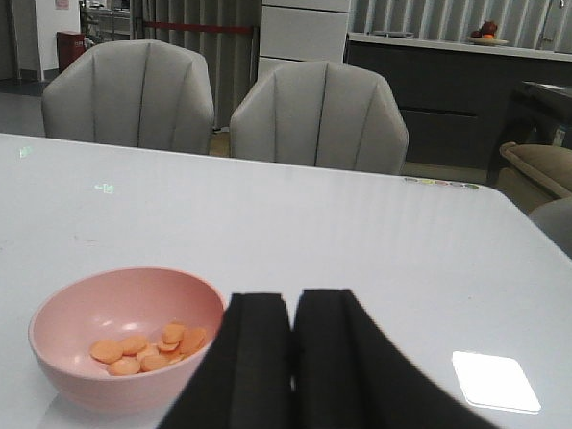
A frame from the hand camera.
Prompt: Work out how far the spot at (409, 283) is from the camera's viewpoint. Report lengths in cm. Just the number.
Response: 54.2

Prompt: the camera and the spot at (275, 245) more than 50 cm apart?
Response: yes

Prompt: Give the depth of the spot at (131, 394) relative to the camera. Report lengths in cm. Just the number.
Response: 30.0

Prompt: What is the depth value of the spot at (414, 208) in cm? Just the number.
Response: 75.8

